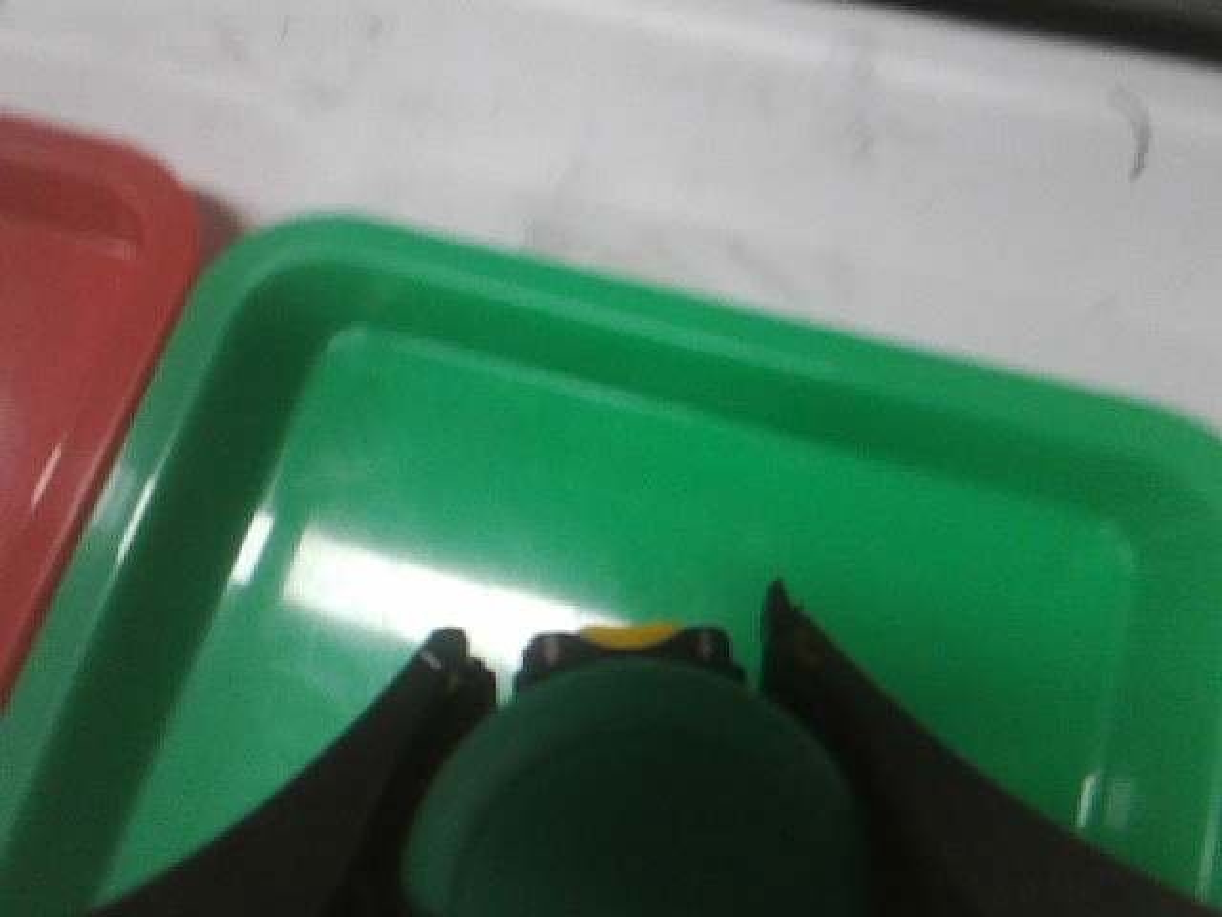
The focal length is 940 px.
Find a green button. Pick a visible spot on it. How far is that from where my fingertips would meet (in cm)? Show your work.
Where the fingertips would meet: pixel (629, 694), depth ≈ 11.7 cm
Green button: pixel (640, 791), depth ≈ 7.3 cm
Ahead = object depth - fingertip depth = 7.3 - 11.7 = -4.4 cm
Right of the fingertips ≈ 0.0 cm
Down from the fingertips ≈ -0.5 cm
Total distance = sqrt(ahead^2 + right^2 + down^2) = sqrt((-4.4)^2 + 0.0^2 + (-0.5)^2) = 4.4 cm
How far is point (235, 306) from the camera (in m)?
0.233
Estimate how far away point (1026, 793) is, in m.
0.218
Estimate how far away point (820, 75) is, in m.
0.268
